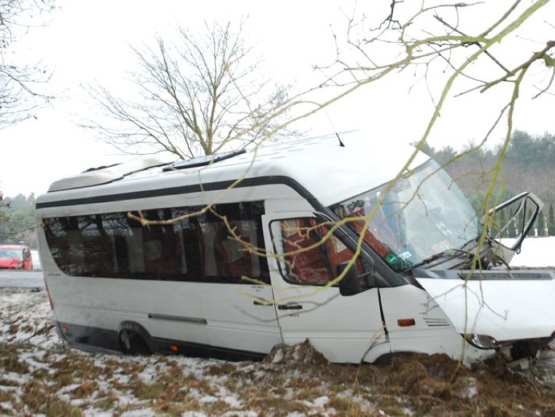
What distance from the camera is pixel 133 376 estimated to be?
5129mm

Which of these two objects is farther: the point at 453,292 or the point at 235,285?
the point at 235,285

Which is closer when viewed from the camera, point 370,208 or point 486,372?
point 486,372

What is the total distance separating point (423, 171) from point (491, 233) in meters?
1.14

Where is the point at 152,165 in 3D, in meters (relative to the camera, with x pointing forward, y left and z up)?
(8.32, 2.24, 0.77)

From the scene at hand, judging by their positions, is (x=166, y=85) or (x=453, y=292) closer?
(x=453, y=292)

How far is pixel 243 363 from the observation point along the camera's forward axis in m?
5.19

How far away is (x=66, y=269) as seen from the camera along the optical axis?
24.3ft

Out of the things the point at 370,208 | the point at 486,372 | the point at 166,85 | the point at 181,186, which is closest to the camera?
the point at 486,372

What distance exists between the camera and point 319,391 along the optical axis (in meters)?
4.05

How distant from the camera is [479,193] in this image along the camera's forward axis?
256 cm

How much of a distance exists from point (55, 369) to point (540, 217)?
30727mm

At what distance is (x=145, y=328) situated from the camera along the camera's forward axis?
6.34 m

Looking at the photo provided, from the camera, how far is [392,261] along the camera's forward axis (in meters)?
4.31

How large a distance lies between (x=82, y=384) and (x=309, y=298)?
96.3 inches

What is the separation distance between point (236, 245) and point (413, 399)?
251 cm

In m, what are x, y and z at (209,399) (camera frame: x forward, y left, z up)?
(4.17, 0.61, -1.72)

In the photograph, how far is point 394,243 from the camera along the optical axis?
4418 mm

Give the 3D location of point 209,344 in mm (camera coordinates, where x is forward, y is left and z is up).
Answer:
(5687, 829, -1660)

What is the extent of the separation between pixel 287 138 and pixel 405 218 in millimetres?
11869

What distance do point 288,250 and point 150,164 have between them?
4.40m

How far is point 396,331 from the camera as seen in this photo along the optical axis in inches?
168

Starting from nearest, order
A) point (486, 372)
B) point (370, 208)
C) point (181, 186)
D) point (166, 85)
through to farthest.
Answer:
point (486, 372)
point (370, 208)
point (181, 186)
point (166, 85)
